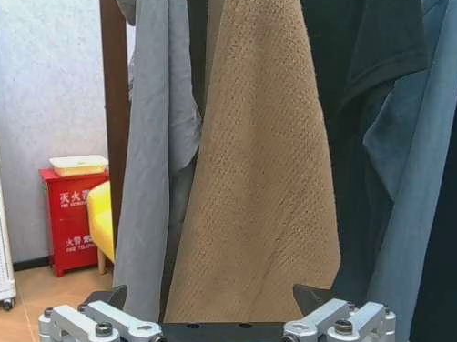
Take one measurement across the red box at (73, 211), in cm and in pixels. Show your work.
True size ~ 52.4 cm
Edge pixels: (73, 176), (73, 268)
Size in pixels = 268 - 176 = 92 px
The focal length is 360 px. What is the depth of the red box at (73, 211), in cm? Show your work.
Distance = focal length * true size / size in pixels = 360 * 52.4 / 92 = 205.0 cm
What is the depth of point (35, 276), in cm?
198.9
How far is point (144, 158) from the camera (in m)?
0.30
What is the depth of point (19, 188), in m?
1.96
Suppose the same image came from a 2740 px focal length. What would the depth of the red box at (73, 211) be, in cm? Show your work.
Distance = focal length * true size / size in pixels = 2740 * 52.4 / 92 = 1560.6 cm
